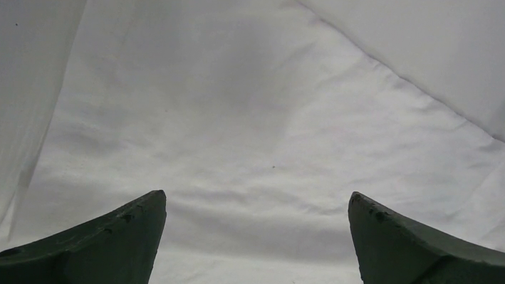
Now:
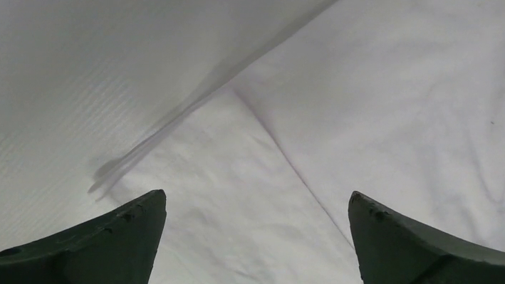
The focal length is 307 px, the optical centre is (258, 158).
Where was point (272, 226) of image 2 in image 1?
[226, 222]
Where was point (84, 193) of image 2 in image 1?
hidden
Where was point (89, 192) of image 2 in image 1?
hidden
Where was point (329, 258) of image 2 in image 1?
[299, 228]
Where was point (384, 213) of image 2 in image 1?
on the gripper
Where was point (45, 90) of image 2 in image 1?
out of view
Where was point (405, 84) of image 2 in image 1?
[291, 32]
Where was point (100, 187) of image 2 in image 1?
hidden
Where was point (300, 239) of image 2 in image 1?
[261, 222]
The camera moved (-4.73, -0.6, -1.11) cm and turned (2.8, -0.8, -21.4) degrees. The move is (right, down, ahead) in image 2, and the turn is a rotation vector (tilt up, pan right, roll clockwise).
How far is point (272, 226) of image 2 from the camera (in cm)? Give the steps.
Match in image 1: (226, 222)
Lens distortion: small
Corrected for the turn = (226, 222) rotated by (-2.8, 0.8, 21.4) degrees = (206, 222)
Parallax in x = 206 − 272 = -66 px
Pixels from centre = 206 − 258 = -52 px
Depth = (focal length × move right − pixels from centre × move ahead) ÷ parallax = (307 × (-4.73) − (-52) × (-1.11)) ÷ (-66) = (-1452.11 − 57.72) ÷ (-66) = -1509.83 ÷ (-66) = 22.9 cm
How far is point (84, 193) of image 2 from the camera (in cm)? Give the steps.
Match in image 1: hidden, so can't triangulate
Depth ≈ 19.7 cm
